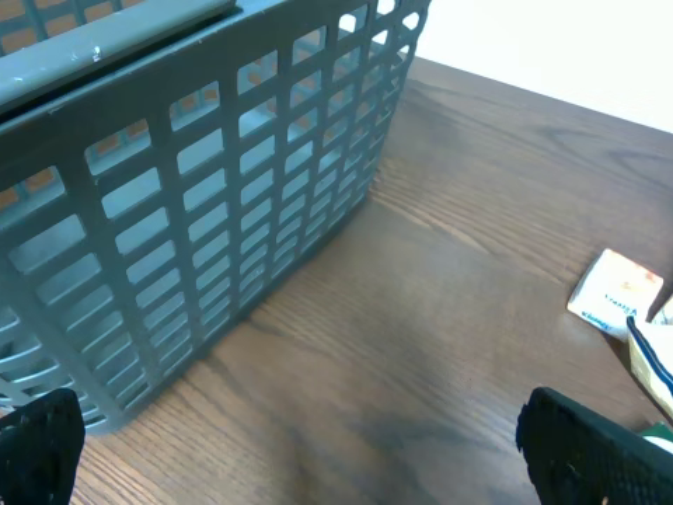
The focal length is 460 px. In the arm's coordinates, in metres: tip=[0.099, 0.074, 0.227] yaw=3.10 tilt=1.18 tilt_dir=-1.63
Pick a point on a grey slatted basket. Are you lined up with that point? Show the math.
Grey slatted basket: pixel (156, 211)
Where the gripper would land, going straight down: below the image
Gap right in the image ≈ -0.062 m
Gap up in the image ≈ 0.112 m
Image right, in the arm's axes = (cos(yaw), sin(yaw)) = (cos(3.10), sin(3.10)) = (-0.999, 0.042)
Image up, in the arm's axes = (-sin(yaw), cos(yaw)) = (-0.042, -0.999)
Move = gap right × image right + gap up × image up = -0.062 × (-0.999, 0.042) + 0.112 × (-0.042, -0.999) = (0.057, -0.114) m
Target = tip + move = (0.099, 0.074) + (0.057, -0.114) = (0.156, -0.040) m
Length of the move = √(0.057² + (-0.114)²) = 0.127 m
Lined up (within 0.02 m)? 0.127 ≥ 0.02, so no
